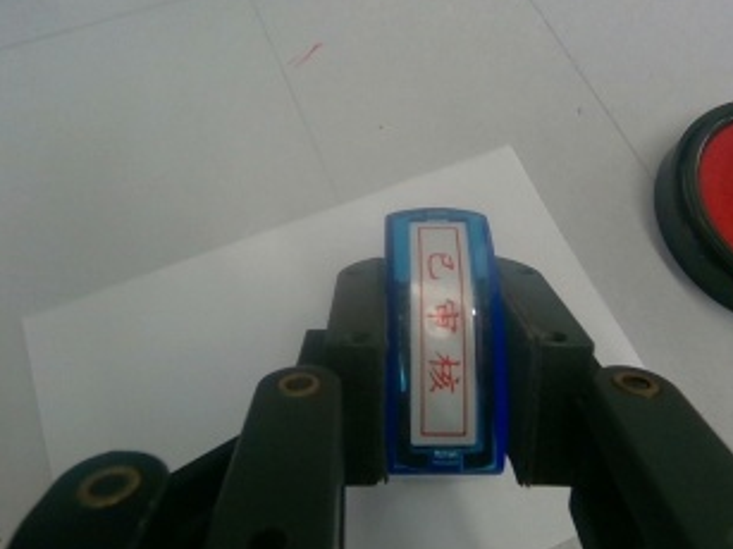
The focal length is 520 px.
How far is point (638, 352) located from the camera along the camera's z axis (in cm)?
13.5

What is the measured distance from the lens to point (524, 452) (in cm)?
7.5

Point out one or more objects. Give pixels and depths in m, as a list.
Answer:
- blue stamp [445, 347]: 0.080 m

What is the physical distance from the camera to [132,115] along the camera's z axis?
166 millimetres

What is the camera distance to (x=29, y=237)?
15.2 cm

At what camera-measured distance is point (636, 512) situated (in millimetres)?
53

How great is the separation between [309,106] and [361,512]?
0.393 ft

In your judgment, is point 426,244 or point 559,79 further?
point 559,79

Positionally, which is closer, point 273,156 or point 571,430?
point 571,430

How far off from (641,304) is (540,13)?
10.8cm

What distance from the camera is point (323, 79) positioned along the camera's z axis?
0.170 metres

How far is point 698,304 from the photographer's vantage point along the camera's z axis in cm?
13.9

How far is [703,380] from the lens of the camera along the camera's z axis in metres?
0.132

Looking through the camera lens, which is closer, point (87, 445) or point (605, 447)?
point (605, 447)

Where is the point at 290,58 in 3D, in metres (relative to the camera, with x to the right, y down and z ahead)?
(-0.025, -0.072, 0.173)

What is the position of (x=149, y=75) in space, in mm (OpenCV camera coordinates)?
(-71, -65, 172)

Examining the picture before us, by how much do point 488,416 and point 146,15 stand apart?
0.178m

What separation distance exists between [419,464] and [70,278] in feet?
0.385
